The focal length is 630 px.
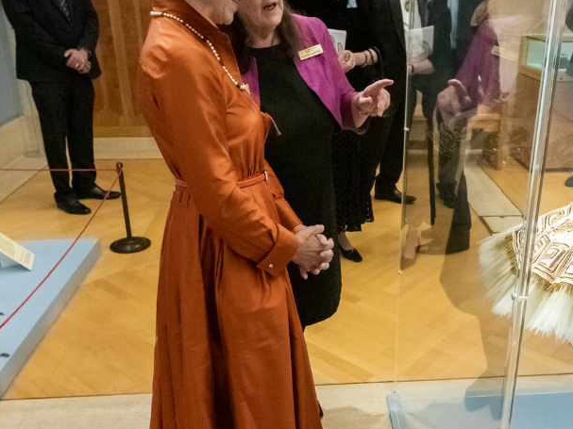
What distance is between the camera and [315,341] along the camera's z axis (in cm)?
288

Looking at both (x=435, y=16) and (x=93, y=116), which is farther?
(x=93, y=116)

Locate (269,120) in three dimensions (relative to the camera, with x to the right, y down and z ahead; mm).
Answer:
(-39, -230, 1537)

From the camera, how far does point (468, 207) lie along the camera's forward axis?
1.54 metres

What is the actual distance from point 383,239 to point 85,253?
68.5 inches

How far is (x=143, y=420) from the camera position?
7.97ft

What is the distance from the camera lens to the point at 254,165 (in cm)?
150

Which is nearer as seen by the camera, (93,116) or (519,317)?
(519,317)

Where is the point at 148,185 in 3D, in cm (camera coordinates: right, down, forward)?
(-106, -23, 497)

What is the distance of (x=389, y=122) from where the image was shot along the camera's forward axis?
3.41 m

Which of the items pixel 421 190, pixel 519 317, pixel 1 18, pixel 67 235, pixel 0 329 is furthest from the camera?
pixel 1 18

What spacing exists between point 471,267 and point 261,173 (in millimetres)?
569

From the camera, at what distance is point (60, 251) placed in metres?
3.62

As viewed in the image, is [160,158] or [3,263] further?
[160,158]

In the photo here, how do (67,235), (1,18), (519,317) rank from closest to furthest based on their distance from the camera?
(519,317), (67,235), (1,18)

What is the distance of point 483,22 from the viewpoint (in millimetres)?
1302

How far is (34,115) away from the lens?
18.7 feet

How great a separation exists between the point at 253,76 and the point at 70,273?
2.18 meters

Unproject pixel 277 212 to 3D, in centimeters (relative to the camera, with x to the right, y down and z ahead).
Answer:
(-2, 0, 158)

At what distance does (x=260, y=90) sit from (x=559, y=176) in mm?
796

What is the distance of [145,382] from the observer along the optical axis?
2656 mm

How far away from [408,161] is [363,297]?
1.21 metres

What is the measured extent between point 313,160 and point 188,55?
1.67ft
